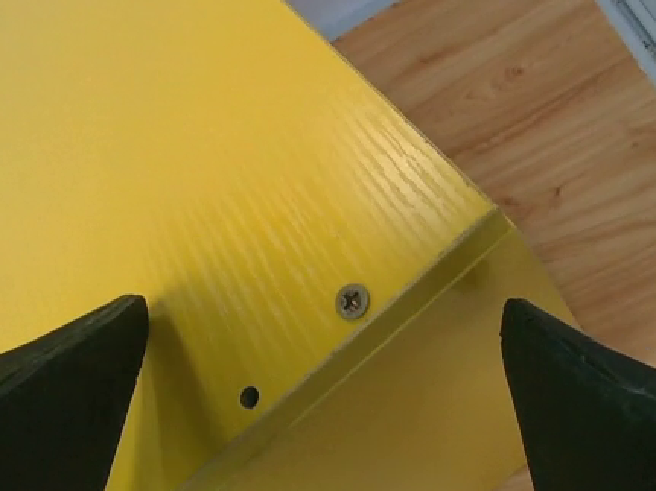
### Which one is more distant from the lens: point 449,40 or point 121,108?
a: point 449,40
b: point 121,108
a

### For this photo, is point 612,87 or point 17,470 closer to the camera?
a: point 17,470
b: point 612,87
a

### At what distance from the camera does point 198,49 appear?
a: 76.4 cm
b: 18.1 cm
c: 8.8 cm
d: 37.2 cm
b

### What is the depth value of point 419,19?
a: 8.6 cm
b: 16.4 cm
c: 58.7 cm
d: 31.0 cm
c

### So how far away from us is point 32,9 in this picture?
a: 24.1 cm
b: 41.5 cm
a

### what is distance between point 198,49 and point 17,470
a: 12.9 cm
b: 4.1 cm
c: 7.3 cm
a

